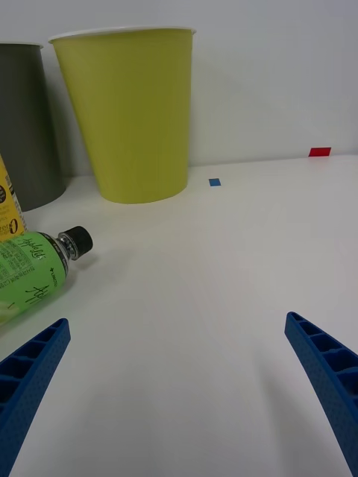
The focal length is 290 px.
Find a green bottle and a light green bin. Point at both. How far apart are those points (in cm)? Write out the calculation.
Green bottle: at (33, 271), depth ≈ 24.6 cm
Light green bin: at (129, 112), depth ≈ 38.9 cm
Difference across the image ≈ 20.6 cm
Depth difference = 38.9 − 24.6 = 14.3 cm
Straight-line distance = √(difference across the image² + depth difference²) = √(20.6² + 14.3²) = 25.1 cm
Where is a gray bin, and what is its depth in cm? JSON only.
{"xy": [24, 123], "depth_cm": 41.9}
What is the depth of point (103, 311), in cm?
26.3
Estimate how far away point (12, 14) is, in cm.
46.5
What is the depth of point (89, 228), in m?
0.41
